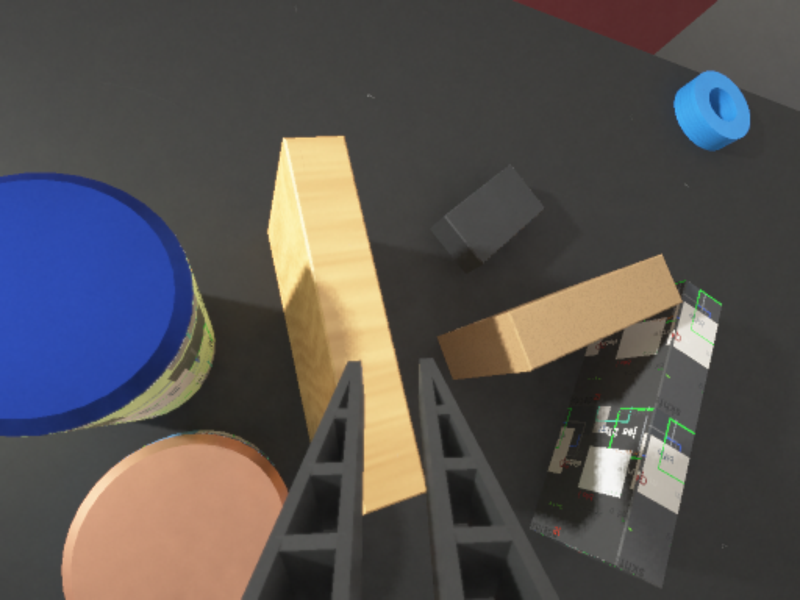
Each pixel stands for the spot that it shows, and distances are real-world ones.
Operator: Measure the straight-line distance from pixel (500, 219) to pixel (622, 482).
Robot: 15.8 cm
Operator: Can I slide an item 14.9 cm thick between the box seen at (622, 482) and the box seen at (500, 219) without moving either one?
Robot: no
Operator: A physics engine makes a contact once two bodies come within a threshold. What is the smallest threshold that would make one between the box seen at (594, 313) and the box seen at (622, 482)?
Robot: 1.1 cm
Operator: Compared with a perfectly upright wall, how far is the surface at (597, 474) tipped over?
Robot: 0°
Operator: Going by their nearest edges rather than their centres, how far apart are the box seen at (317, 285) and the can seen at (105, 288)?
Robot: 3.6 cm
